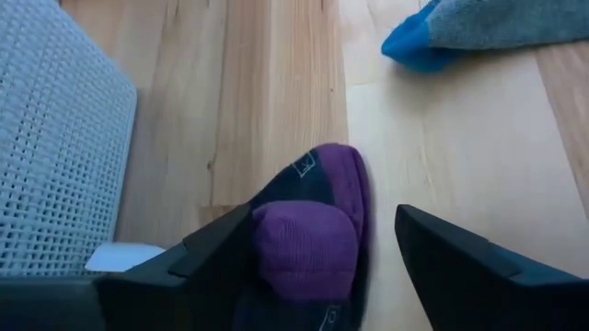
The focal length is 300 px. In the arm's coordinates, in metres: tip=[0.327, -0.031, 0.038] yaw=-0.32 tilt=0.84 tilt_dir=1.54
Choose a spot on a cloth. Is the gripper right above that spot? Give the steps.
Cloth: at (455, 27)
Spot straight below the gripper: (324, 220)
Gap right in the picture ≈ 0.064 m
Gap up in the picture ≈ 0.087 m
Picture right, in the arm's axes = (cos(yaw), sin(yaw)) = (cos(-0.32), sin(-0.32)) = (0.949, -0.315)
Picture up, in the arm's axes = (-sin(yaw), cos(yaw)) = (0.315, 0.949)
Move = gap right * picture right + gap up * picture up = 0.064 * (0.949, -0.315) + 0.087 * (0.315, 0.949) = (0.088, 0.062) m
Goal = tip + move = (0.327, -0.031) + (0.088, 0.062) = (0.415, 0.031) m
Distance to move = sqrt(0.088^2 + 0.062^2) = 0.108 m
Lined up (within 0.02 m)? 0.108 >= 0.02, so no
